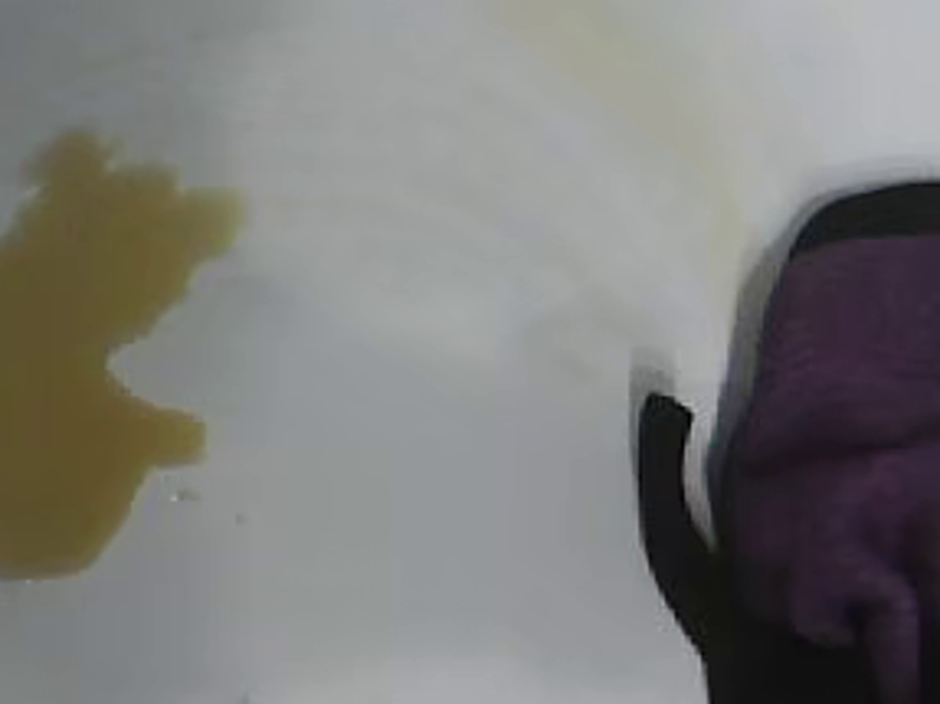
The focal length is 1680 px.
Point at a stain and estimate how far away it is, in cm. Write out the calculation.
Location: (27, 466)
Edges: (19, 578), (118, 164)
Span in pixels = √((118 − 19)² + (578 − 164)²) = 426 px
Physical span ≈ 7.4 cm
Distance from the camera = focal length × physical span / span in pixels = 1680 × 7.4 / 426 = 29.2 cm
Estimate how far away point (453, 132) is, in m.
0.278
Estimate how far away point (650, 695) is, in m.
0.271
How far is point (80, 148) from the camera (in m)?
0.293
